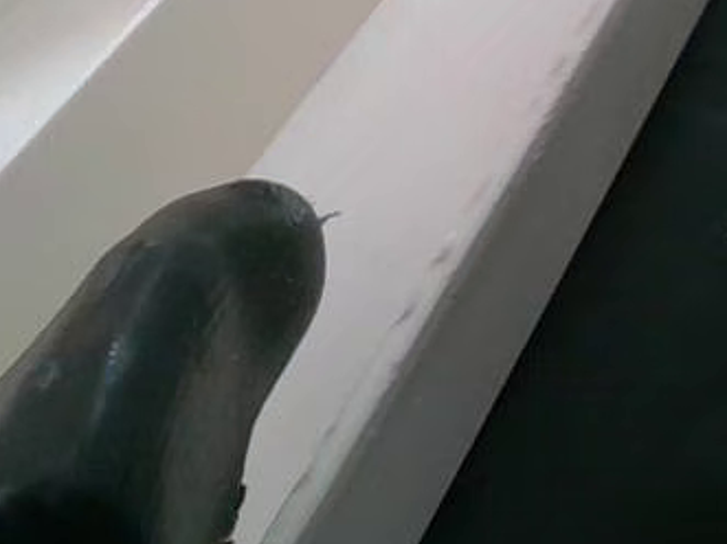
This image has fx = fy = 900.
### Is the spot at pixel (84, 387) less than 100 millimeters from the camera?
Yes.

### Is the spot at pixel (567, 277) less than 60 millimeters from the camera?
No.

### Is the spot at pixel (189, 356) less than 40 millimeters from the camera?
No.

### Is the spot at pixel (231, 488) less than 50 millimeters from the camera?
No.

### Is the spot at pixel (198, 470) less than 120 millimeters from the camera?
Yes.

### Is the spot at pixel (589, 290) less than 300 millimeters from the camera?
Yes.

